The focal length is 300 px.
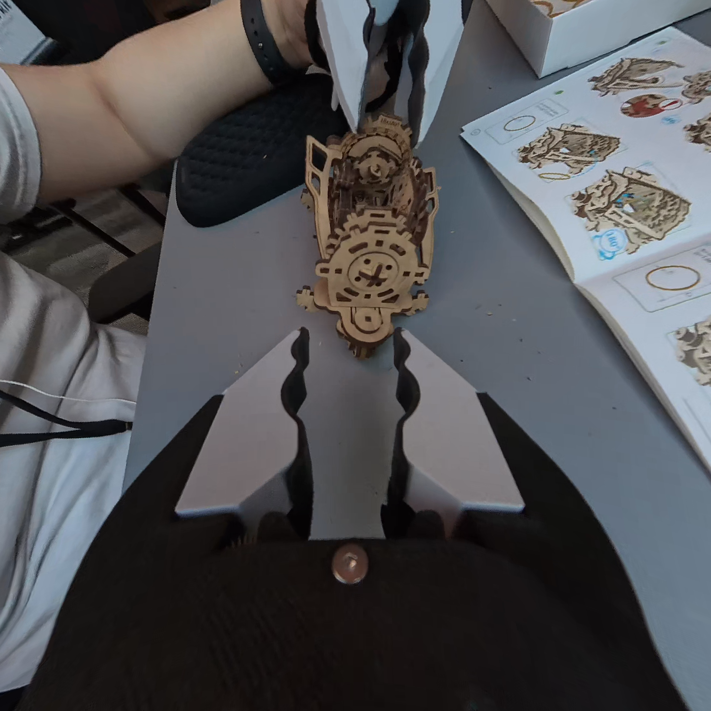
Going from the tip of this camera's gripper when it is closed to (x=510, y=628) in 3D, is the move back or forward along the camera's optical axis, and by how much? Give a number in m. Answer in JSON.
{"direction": "back", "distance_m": 0.110}

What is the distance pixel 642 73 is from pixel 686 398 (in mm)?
209

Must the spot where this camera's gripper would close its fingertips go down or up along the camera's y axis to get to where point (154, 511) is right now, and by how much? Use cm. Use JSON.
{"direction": "down", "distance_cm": 4.6}

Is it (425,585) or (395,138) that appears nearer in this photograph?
(425,585)

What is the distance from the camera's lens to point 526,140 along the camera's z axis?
195 millimetres

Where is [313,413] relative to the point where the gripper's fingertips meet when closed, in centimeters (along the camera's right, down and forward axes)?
(-2.4, 4.9, 2.9)

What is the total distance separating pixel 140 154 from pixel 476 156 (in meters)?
0.355

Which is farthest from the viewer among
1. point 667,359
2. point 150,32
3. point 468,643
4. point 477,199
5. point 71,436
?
point 150,32

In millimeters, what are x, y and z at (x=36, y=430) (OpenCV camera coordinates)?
(-250, 59, 234)

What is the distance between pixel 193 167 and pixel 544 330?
333 mm

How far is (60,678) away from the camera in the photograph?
0.137 feet

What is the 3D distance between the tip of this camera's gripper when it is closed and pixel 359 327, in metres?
0.006

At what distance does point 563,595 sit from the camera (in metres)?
0.049

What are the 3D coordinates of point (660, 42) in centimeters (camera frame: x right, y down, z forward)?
(19.9, -20.5, 19.5)

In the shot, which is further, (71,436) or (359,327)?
(71,436)

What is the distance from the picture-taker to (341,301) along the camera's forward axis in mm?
159

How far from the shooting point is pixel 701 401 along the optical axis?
0.407 feet

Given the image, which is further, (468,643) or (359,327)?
(359,327)

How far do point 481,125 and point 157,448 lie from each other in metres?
0.328

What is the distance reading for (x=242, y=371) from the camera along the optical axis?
0.687ft

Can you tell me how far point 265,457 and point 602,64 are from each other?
1.065 ft

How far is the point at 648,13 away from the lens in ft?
0.631

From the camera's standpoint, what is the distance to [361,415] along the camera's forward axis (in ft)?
0.565

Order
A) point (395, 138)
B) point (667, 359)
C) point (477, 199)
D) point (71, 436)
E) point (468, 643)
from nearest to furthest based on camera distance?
point (468, 643) < point (667, 359) < point (395, 138) < point (477, 199) < point (71, 436)

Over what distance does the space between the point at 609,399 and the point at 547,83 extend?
9.13 inches

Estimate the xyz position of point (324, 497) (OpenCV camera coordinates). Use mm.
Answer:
(-17, 77, 162)

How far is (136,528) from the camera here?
59 mm
